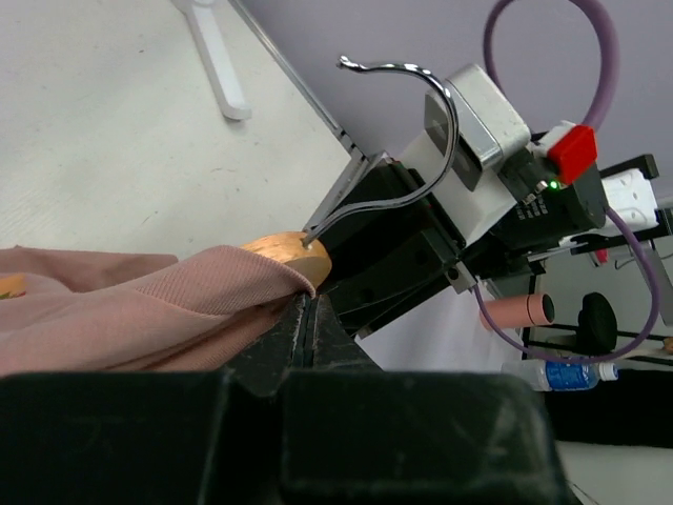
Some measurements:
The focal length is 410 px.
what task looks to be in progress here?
A robot seems to be handling a pink garment on a wooden hanger.
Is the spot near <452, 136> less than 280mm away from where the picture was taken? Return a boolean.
true
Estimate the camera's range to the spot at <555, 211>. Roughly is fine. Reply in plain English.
Around 226mm.
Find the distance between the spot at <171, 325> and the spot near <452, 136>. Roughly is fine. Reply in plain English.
Roughly 128mm.
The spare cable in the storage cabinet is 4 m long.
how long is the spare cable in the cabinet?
4 m
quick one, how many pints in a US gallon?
8 pints
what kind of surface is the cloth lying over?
a white tabletop
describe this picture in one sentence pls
A wrist view shows dark gripper fingers near pink fabric on a wooden hanger with a metal hook, with another robot arm and purple cable beside a white table.
